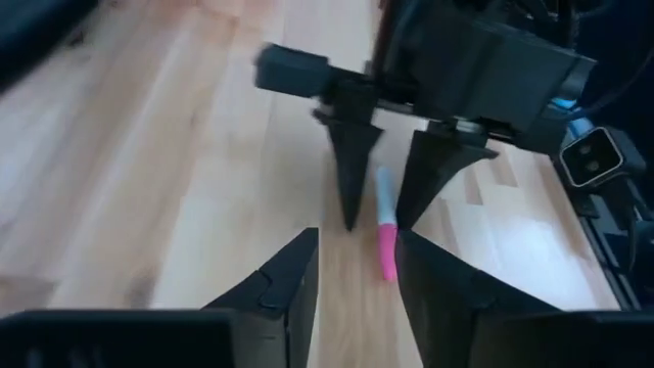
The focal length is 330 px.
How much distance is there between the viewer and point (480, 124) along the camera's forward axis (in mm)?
195

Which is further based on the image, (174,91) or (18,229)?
(174,91)

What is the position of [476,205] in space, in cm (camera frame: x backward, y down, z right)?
(-26.3, 1.5, 11.8)

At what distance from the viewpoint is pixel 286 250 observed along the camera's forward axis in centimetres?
8.6

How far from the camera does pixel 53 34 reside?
24.2 centimetres

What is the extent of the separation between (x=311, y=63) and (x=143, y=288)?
141 mm

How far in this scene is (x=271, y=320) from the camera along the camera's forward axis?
0.05m

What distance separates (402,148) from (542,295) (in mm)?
148

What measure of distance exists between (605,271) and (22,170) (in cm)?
40.6

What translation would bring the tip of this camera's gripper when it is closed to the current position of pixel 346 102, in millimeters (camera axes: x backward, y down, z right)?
(-62, -63, -1)

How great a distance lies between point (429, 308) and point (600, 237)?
11.44 inches

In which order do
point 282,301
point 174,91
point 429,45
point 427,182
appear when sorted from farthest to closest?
point 174,91 → point 427,182 → point 429,45 → point 282,301

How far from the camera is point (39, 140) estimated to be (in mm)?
195

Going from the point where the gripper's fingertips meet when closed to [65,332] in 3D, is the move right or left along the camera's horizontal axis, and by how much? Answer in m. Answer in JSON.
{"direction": "left", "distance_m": 0.039}

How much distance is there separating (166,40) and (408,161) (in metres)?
0.22

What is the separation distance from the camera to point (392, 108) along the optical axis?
188mm

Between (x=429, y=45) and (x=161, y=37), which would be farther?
(x=161, y=37)

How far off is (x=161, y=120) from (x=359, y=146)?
0.14 meters

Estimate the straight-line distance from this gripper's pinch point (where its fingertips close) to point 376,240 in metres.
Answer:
0.11

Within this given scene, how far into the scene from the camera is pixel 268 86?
0.512 ft

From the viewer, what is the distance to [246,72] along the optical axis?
0.28m

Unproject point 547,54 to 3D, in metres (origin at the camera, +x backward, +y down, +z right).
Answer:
(-0.125, -0.051, 0.083)

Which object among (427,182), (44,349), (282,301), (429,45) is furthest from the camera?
(427,182)

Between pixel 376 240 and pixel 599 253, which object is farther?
pixel 599 253

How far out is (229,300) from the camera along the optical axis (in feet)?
0.20

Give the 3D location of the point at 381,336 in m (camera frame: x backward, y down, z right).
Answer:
(-0.186, 0.084, 0.030)

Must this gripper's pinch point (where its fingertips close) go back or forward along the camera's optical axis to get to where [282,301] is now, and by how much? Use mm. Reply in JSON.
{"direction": "back", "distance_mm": 48}
